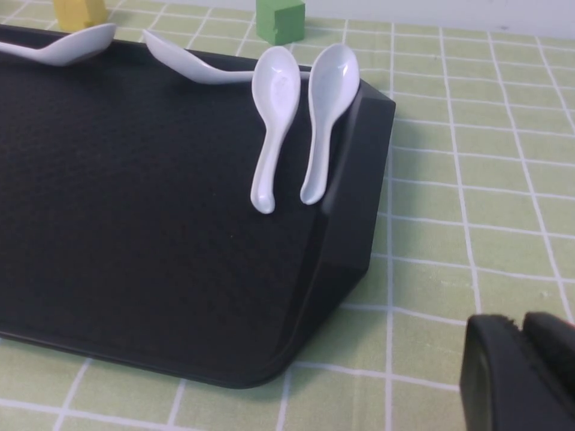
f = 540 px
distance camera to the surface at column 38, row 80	0.417 m
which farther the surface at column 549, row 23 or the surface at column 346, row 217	the surface at column 549, row 23
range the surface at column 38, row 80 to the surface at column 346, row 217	0.275 m
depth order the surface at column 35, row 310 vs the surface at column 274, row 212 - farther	the surface at column 274, row 212
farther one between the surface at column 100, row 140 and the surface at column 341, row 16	the surface at column 341, row 16
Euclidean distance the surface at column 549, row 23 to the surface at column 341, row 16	0.200 m
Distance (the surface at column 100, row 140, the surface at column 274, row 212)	0.135 m
